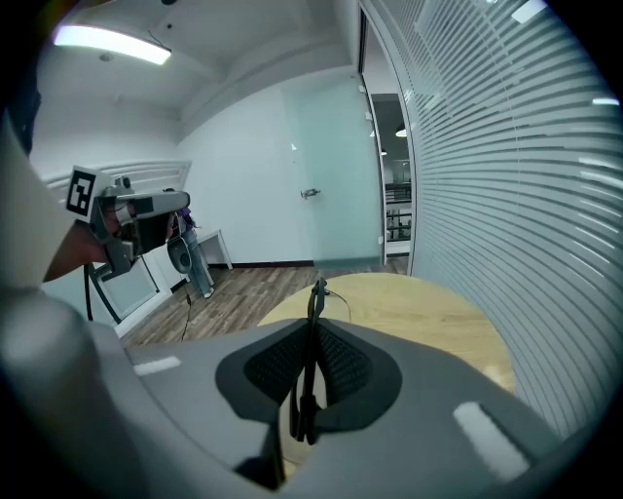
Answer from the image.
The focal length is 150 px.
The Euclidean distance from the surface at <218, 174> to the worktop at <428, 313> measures 2.60 m.
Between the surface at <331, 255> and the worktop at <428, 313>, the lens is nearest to the worktop at <428, 313>.
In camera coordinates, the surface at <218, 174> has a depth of 1.83 m.
